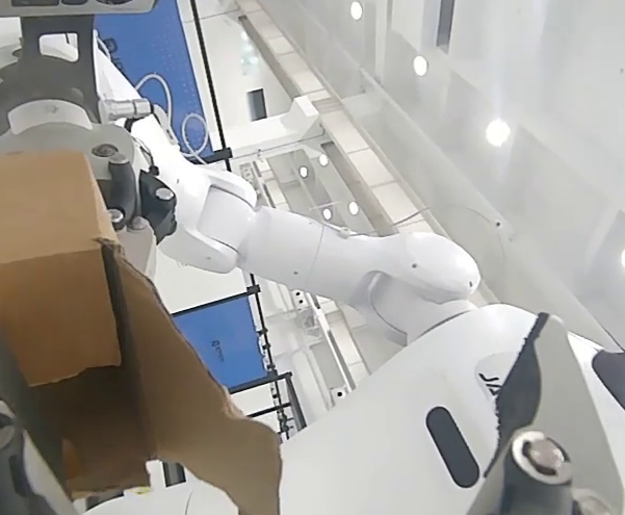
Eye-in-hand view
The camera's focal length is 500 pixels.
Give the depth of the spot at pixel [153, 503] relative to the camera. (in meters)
Estimated at 0.501 meters.
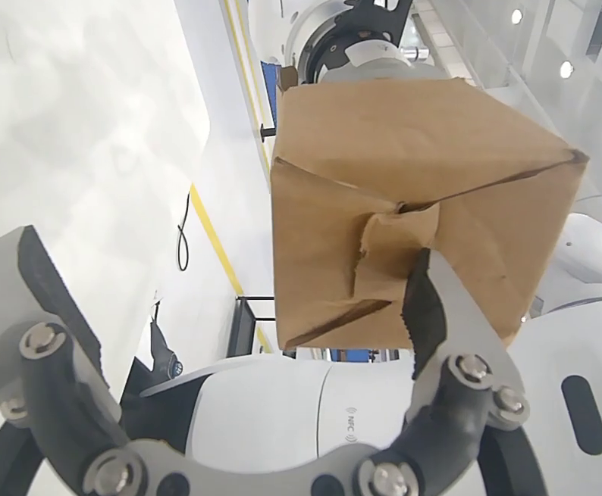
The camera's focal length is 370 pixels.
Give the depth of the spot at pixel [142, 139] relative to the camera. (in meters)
Estimated at 0.414 meters.
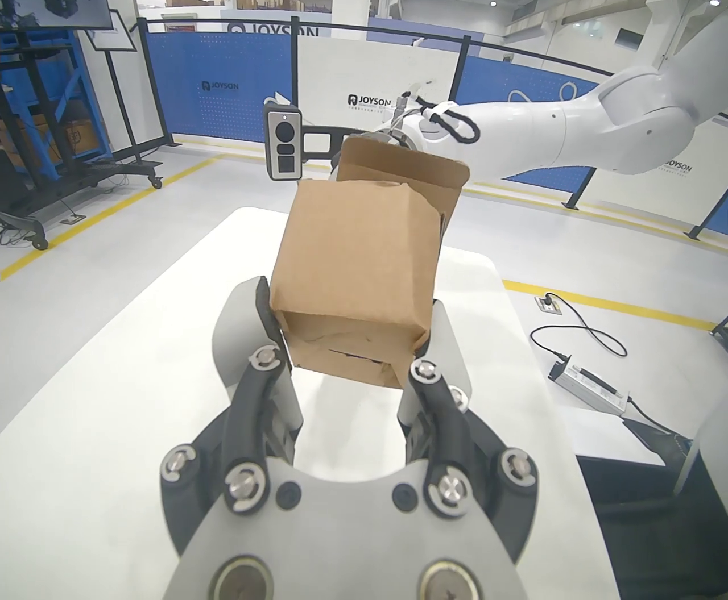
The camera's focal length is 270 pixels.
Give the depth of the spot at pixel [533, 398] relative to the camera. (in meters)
Estimated at 0.346 meters.
